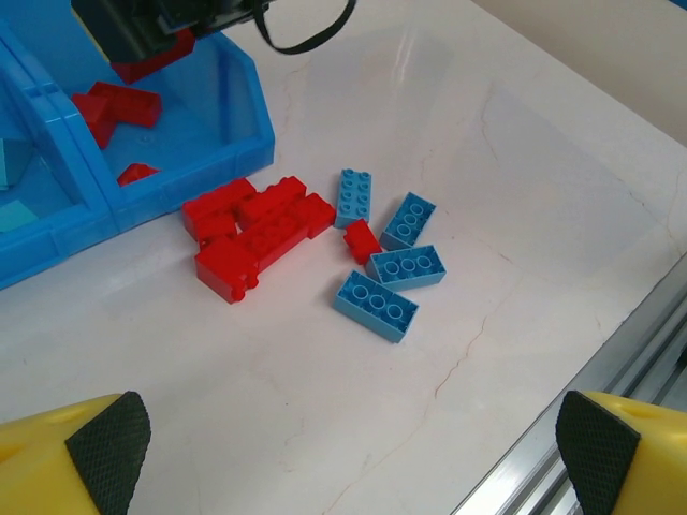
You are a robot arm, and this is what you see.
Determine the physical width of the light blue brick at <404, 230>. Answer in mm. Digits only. 30
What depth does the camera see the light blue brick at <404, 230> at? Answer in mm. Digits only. 400
